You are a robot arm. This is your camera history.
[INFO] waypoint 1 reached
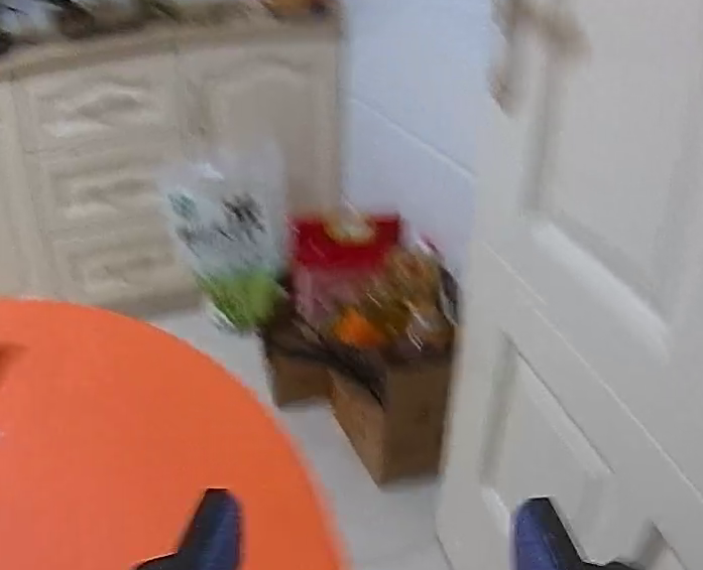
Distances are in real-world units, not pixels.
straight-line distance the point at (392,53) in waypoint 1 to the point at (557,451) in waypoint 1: 1.01 meters.
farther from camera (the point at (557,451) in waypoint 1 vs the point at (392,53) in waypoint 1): The point at (392,53) in waypoint 1.
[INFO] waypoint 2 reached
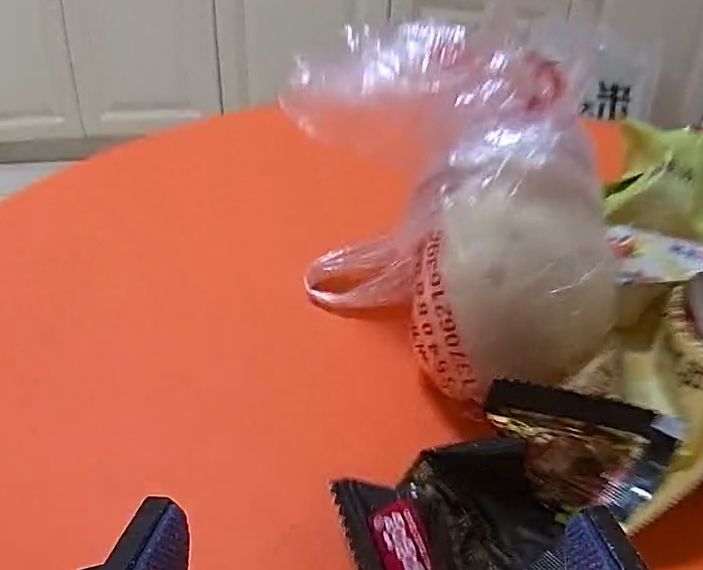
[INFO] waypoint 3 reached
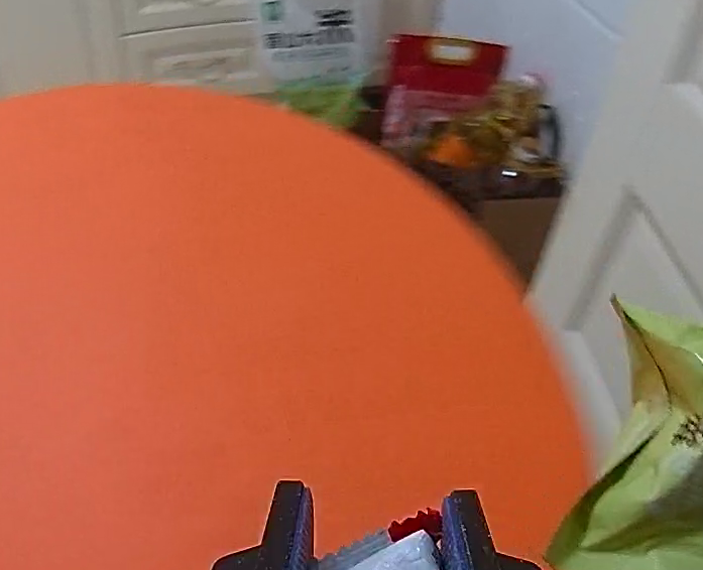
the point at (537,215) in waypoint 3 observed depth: 1.16 meters.
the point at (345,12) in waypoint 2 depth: 1.34 meters.
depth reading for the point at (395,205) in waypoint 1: 1.45 meters.
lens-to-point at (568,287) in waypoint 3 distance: 0.85 meters.
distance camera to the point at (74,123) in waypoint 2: 1.59 meters.
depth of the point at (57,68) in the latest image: 1.52 meters.
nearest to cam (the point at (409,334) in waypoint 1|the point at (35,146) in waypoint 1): The point at (409,334) in waypoint 1.
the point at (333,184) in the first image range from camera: 1.73 meters.
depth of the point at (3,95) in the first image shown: 1.33 meters.
